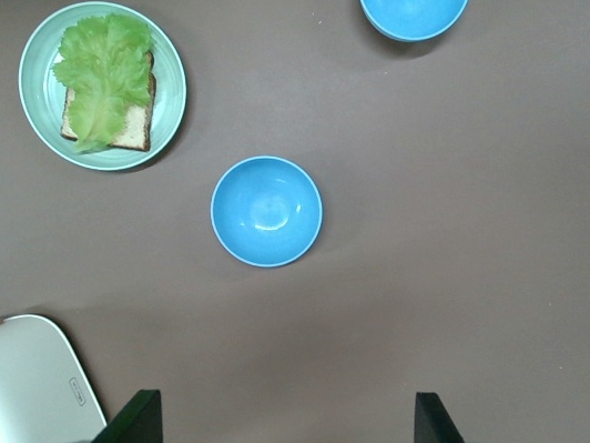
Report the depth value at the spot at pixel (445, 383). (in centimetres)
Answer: 59.7 cm
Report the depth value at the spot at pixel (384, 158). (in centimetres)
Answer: 57.1 cm
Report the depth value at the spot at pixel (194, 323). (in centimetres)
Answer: 59.2 cm
